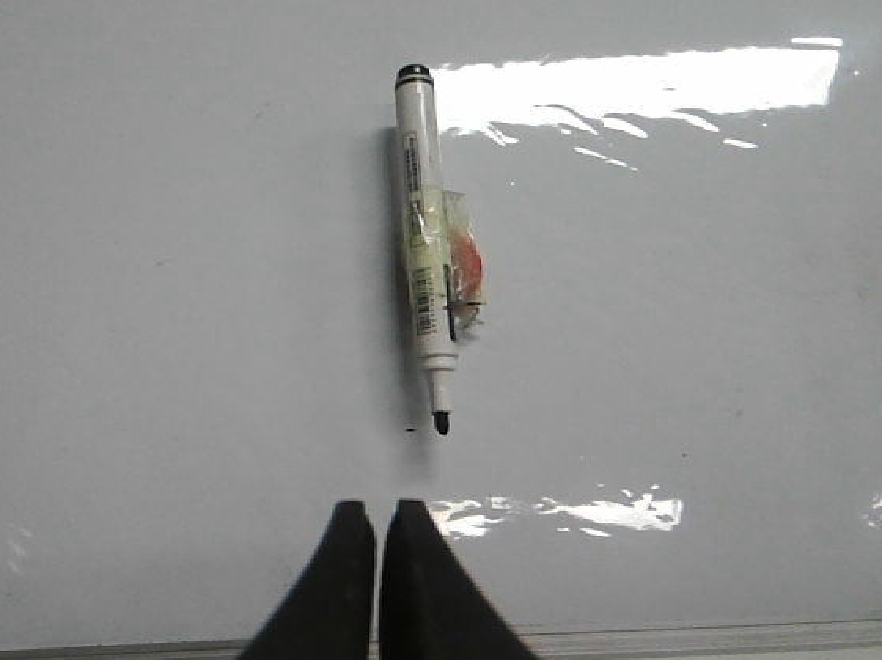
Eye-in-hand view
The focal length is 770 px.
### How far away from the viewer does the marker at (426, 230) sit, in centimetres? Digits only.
26.0

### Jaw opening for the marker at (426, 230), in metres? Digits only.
0.015

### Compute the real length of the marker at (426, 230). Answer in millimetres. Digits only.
130

